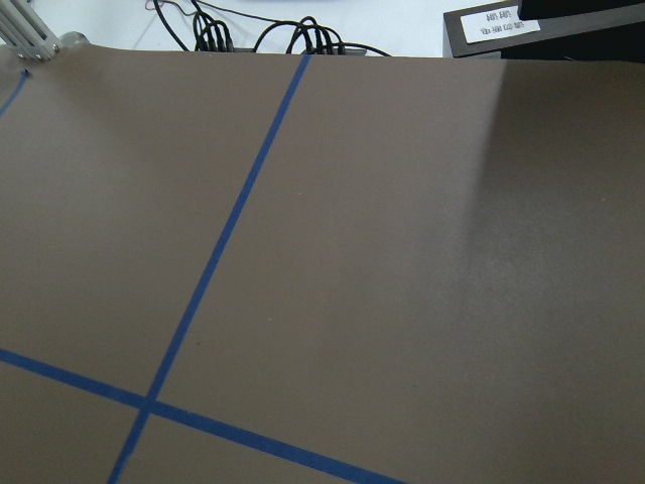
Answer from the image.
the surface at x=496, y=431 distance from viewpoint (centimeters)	31
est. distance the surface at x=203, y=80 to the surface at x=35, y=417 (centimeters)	38
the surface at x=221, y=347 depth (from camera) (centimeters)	38
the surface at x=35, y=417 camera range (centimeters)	39
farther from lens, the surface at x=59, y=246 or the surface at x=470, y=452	surface at x=59, y=246
